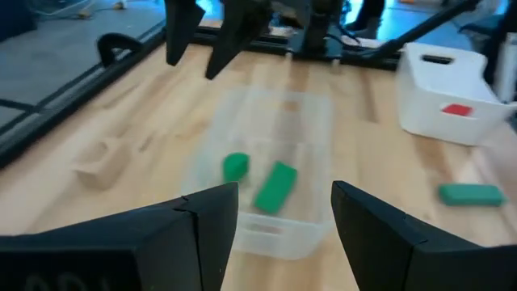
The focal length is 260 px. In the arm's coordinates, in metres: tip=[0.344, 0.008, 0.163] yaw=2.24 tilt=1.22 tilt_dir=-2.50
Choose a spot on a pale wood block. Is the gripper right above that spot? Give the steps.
Pale wood block: pixel (101, 158)
Where the gripper would land: below the picture
Gap right in the picture ≈ -0.196 m
Gap up in the picture ≈ 0.163 m
Picture right, in the arm's axes = (cos(yaw), sin(yaw)) = (cos(2.24), sin(2.24)) = (-0.620, 0.784)
Picture up, in the arm's axes = (-sin(yaw), cos(yaw)) = (-0.784, -0.620)
Move = gap right * picture right + gap up * picture up = -0.196 * (-0.620, 0.784) + 0.163 * (-0.784, -0.620) = (-0.006, -0.255) m
New position = tip + move = (0.344, 0.008) + (-0.006, -0.255) = (0.338, -0.247) m
Distance to move = sqrt((-0.006)^2 + (-0.255)^2) = 0.255 m
Lined up (within 0.02 m)? 0.255 >= 0.02, so no
